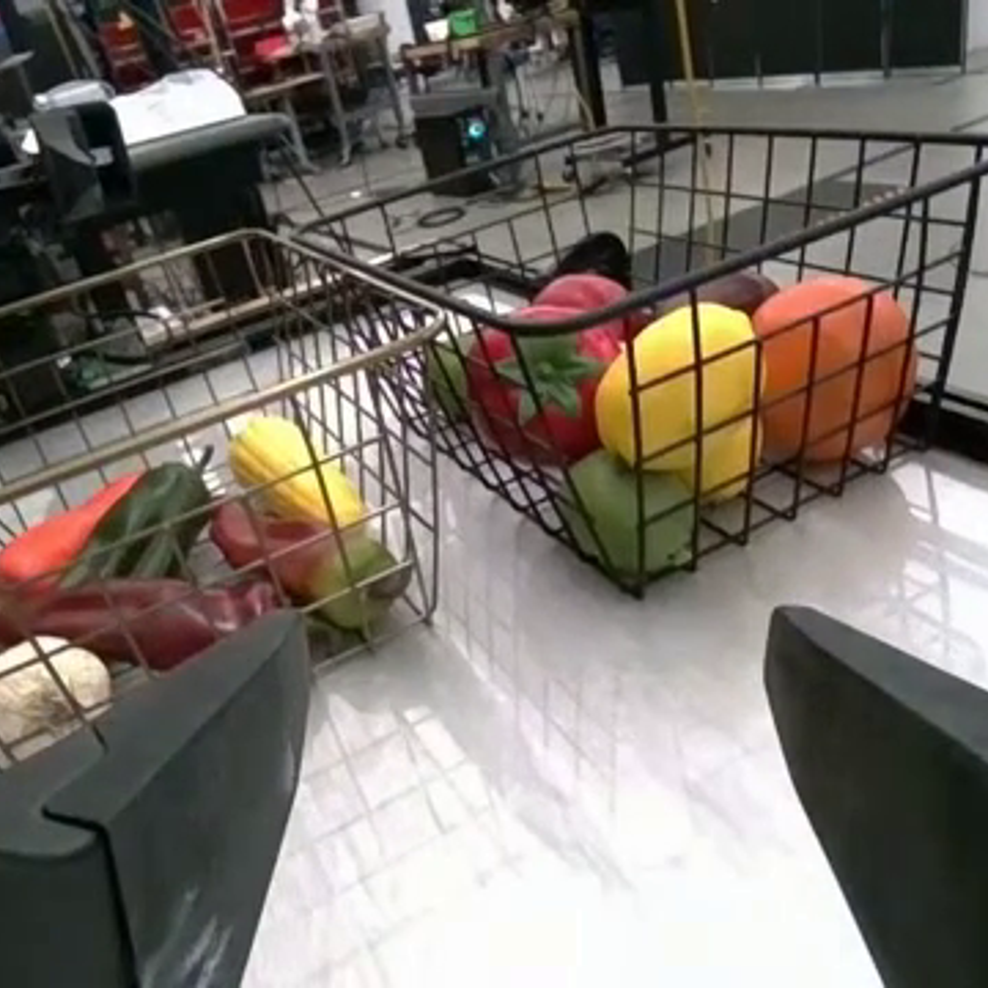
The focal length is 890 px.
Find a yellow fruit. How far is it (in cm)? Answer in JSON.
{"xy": [660, 380], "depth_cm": 30.0}
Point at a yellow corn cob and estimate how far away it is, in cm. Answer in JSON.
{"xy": [270, 454], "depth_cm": 44.5}
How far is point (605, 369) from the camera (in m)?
0.367
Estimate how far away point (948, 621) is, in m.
0.298
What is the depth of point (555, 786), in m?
0.278
